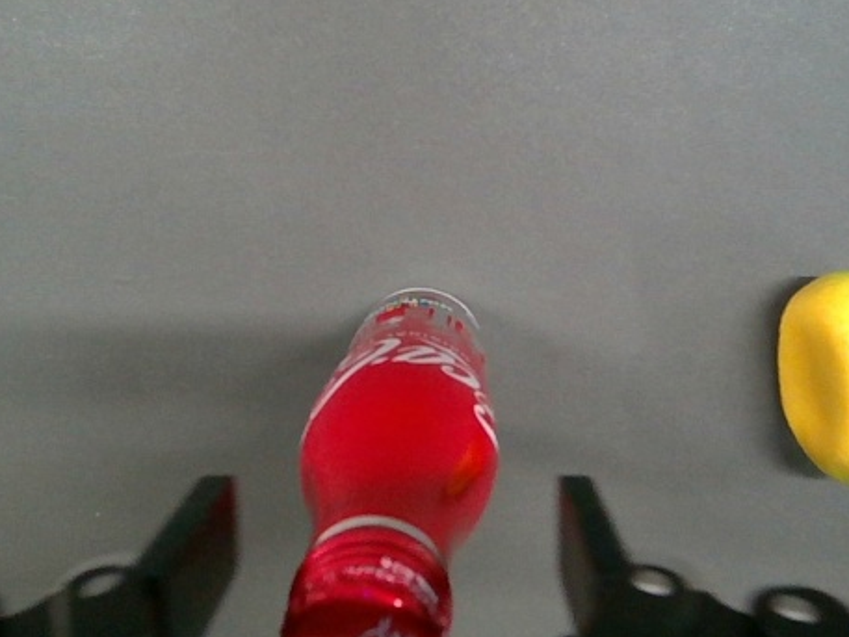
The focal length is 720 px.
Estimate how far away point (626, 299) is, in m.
0.29
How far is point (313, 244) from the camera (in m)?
0.28
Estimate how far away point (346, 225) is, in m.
0.28
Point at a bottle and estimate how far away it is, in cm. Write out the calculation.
Pixel: (400, 442)
Edge pixels: (304, 488), (483, 508)
Size in pixels = sqrt((483 - 304)^2 + (508 - 488)^2) = 180 px
Real size: about 3.8 cm
Depth = focal length * real size / size in pixels = 720 * 3.8 / 180 = 15.2 cm
